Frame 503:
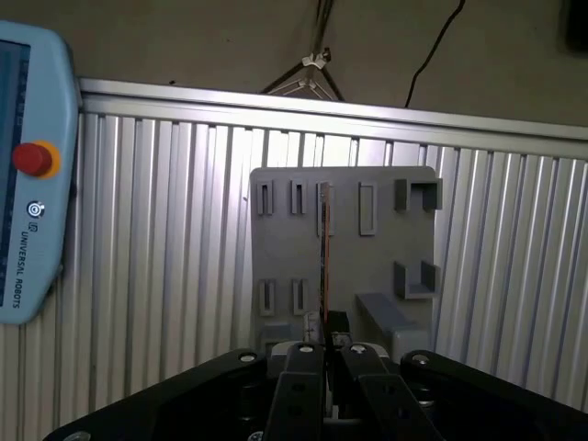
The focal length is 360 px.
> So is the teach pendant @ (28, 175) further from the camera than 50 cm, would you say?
nope
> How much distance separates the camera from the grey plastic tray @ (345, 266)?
40.9 cm
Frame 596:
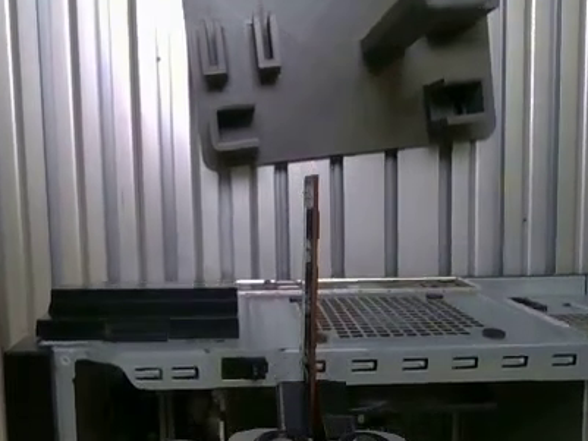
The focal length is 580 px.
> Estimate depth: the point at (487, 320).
29.3 cm
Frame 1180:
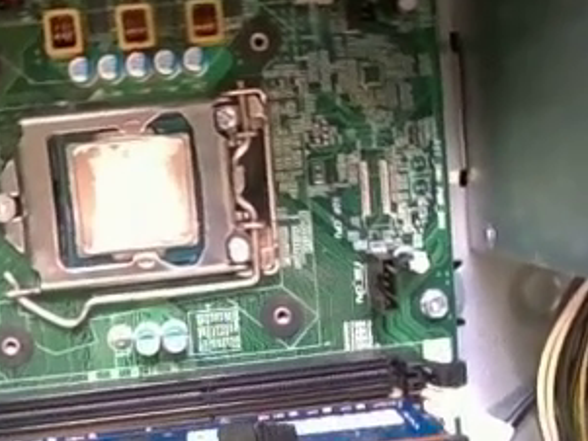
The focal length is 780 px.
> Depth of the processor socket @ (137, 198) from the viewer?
20.1 cm
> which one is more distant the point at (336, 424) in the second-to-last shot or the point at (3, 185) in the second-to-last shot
the point at (3, 185) in the second-to-last shot
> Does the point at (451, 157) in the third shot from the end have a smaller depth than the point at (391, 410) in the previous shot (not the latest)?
nope
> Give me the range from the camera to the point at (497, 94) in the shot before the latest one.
42.1 cm
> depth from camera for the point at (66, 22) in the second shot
38.8 cm
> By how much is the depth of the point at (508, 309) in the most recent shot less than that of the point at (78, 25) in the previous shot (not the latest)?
14.9 cm
